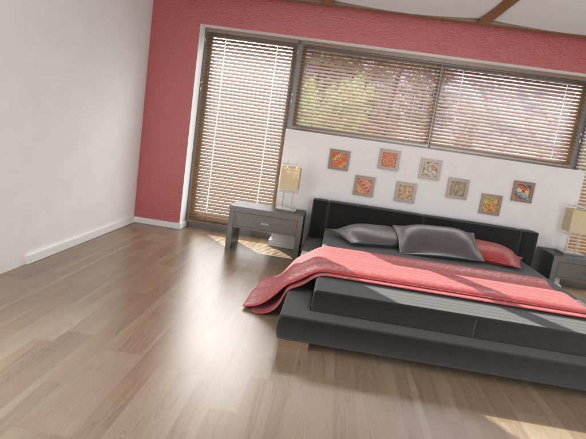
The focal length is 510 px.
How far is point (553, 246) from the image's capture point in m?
4.97

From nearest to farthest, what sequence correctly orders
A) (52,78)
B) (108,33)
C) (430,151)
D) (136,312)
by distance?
(136,312) → (52,78) → (108,33) → (430,151)

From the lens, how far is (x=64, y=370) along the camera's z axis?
88.2 inches

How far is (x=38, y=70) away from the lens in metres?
3.38

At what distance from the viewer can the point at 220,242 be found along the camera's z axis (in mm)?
5045

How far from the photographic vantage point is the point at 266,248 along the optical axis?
506cm

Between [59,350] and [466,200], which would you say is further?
[466,200]

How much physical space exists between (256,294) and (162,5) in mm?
3247

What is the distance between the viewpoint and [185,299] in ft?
10.9

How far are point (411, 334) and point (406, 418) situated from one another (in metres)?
0.58

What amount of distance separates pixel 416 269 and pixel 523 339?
0.89m

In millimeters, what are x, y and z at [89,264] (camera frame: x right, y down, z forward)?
(-1511, 334, 3769)

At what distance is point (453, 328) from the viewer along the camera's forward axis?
2.84 metres

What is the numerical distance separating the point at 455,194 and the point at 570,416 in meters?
2.79

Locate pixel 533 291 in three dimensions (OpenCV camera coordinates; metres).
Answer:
(1.59, 0.48, 3.36)

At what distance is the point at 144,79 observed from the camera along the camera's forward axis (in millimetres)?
5143

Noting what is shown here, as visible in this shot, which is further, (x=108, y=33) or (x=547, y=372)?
(x=108, y=33)

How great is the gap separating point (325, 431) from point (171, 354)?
0.90 m

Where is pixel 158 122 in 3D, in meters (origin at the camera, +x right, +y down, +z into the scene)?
(-1.39, -1.01, 5.24)

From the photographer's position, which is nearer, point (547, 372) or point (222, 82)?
point (547, 372)

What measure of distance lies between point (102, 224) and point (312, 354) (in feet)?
9.10

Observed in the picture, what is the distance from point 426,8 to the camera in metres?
4.23

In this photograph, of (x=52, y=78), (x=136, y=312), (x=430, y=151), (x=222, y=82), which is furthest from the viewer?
(x=222, y=82)
